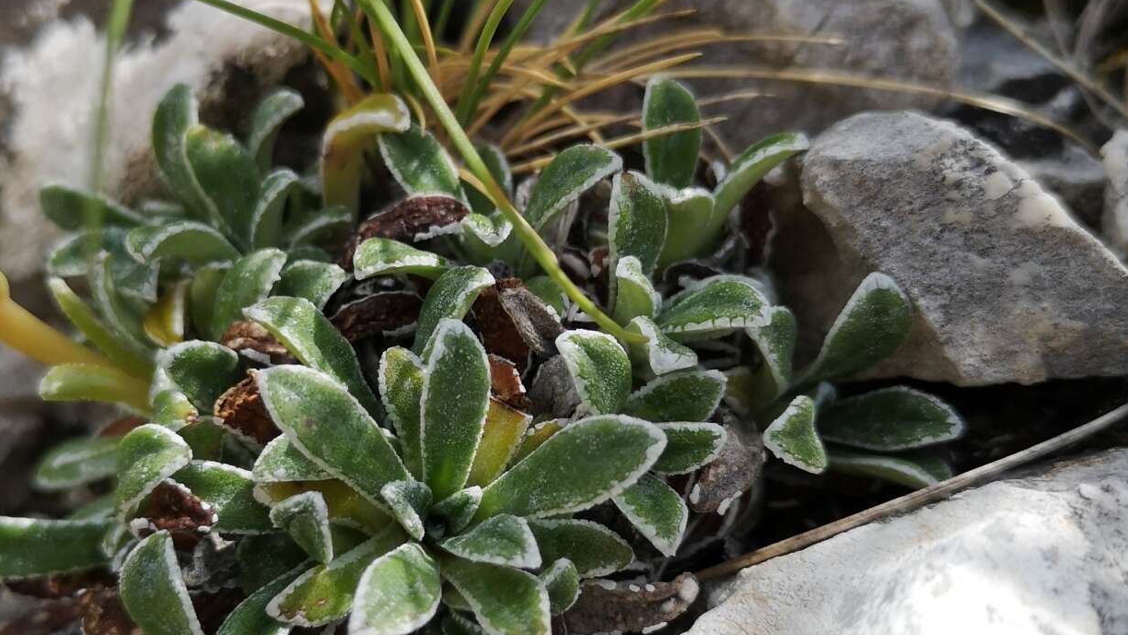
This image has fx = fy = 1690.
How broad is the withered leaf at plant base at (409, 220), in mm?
4 millimeters
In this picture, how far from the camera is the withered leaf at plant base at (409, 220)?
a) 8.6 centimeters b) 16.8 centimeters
b) 16.8 centimeters
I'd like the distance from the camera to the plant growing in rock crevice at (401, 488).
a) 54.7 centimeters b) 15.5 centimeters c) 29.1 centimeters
b) 15.5 centimeters
